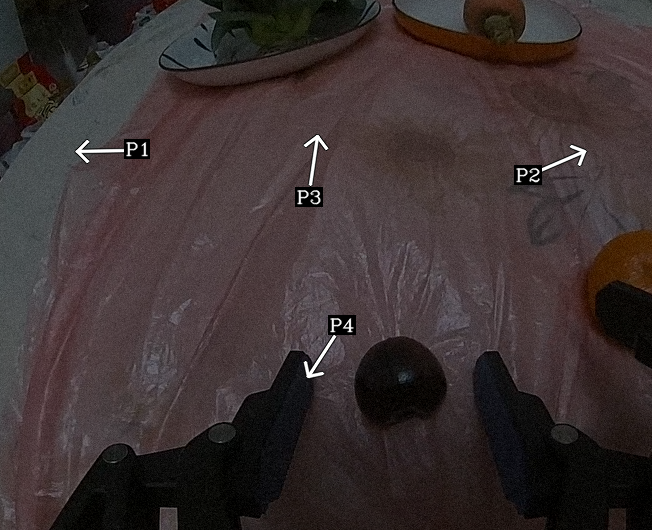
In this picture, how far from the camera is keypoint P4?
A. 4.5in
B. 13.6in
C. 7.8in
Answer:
A. 4.5in
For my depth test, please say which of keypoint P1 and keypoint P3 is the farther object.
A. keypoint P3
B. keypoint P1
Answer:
B. keypoint P1
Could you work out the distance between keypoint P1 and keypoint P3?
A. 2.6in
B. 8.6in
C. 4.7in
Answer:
B. 8.6in
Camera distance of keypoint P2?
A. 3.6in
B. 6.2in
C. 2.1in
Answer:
B. 6.2in
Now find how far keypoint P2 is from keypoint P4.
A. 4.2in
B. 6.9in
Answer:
B. 6.9in
